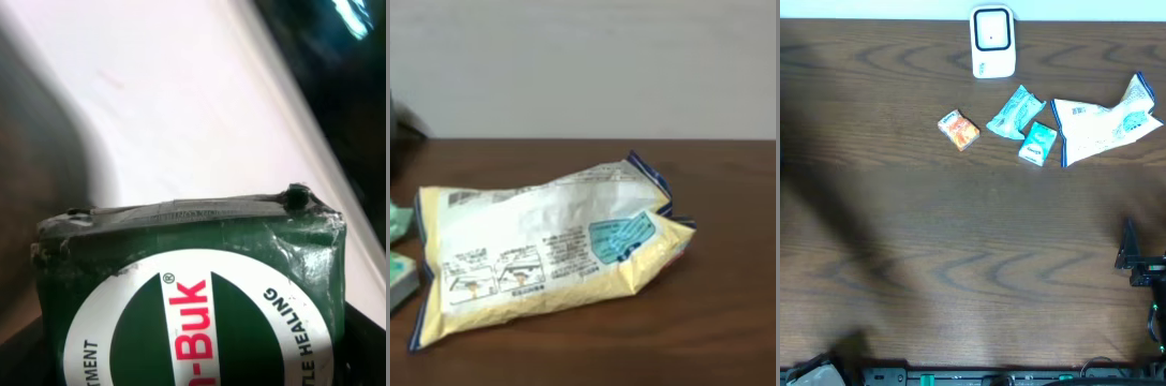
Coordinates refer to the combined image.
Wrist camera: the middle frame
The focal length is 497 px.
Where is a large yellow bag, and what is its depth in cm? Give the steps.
Pixel: (541, 254)
Endpoints: (427, 267), (668, 205)
Apparent size = sqrt((668 - 427)^2 + (267 - 205)^2) = 249 px
Actual size ≈ 17.5 cm
Depth = focal length * actual size / apparent size = 497 * 17.5 / 249 = 34.9 cm
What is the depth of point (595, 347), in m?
0.318
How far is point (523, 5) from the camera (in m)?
0.527
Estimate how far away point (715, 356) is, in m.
0.309
